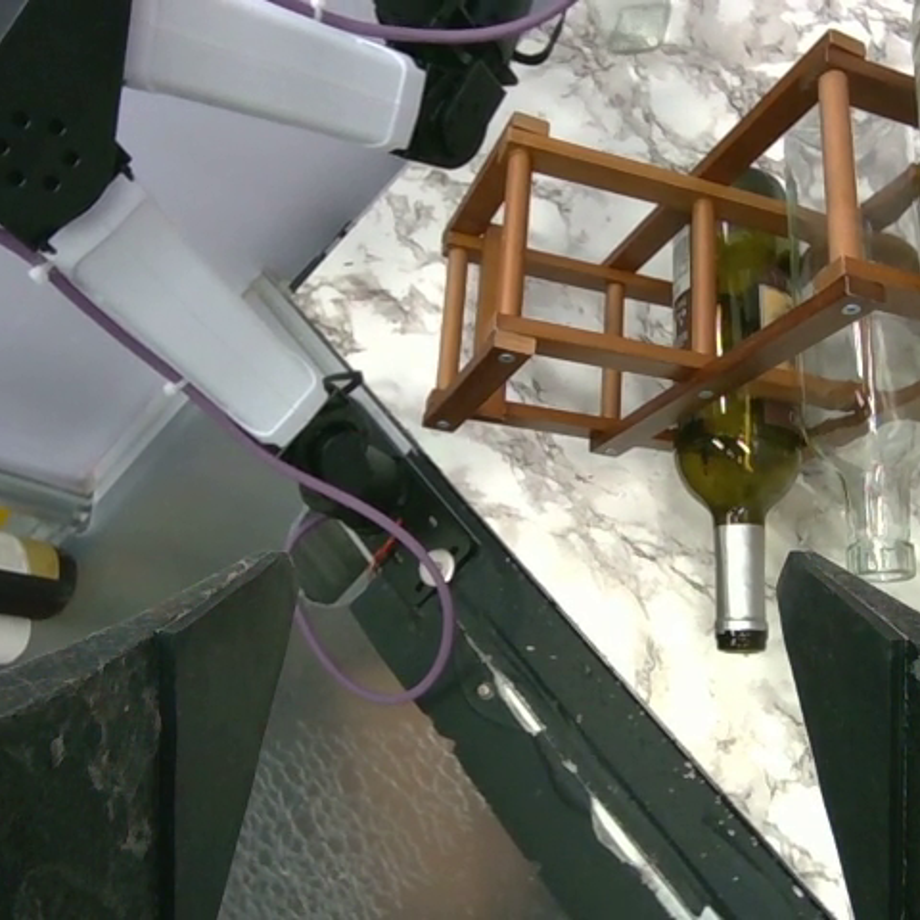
Suppose the picture is rotated 360 degrees. Which side of the gripper would the green wine bottle seen at (740, 441) then be on, right or left?
Right
Which way, right or left, should the robot turn its wrist to bring the green wine bottle seen at (740, 441) to the middle of the picture?
Right
